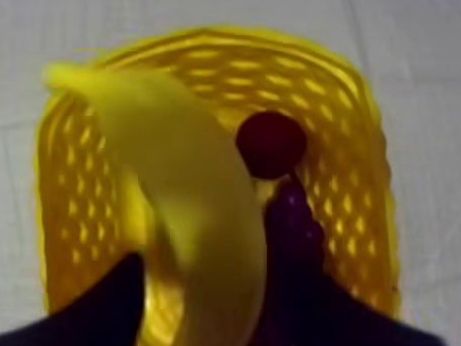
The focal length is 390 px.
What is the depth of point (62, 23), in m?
0.297
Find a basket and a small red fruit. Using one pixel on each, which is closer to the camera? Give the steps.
Basket: pixel (212, 39), depth: about 19.0 cm
Small red fruit: pixel (271, 144), depth: about 24.5 cm
Depths: 19.0 < 24.5
Closer to the camera: basket
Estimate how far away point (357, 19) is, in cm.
30.7
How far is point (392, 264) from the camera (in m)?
0.187
